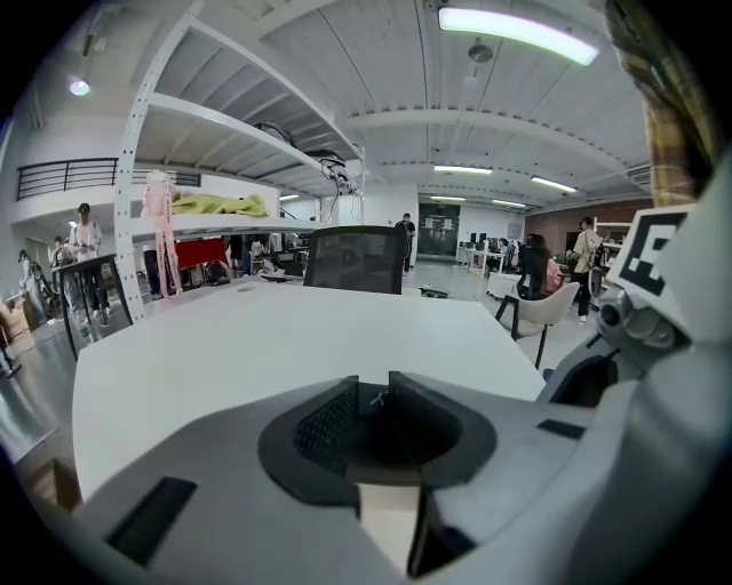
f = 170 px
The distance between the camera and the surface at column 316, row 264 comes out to 0.85 meters.
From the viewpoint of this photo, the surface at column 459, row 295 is 2.87 meters away.
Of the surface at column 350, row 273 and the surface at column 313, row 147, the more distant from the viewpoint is the surface at column 313, row 147.
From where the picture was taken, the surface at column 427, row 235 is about 4.98 meters away.
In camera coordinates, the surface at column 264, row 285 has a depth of 0.58 meters.
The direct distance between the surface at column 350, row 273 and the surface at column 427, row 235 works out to 4.86 meters.
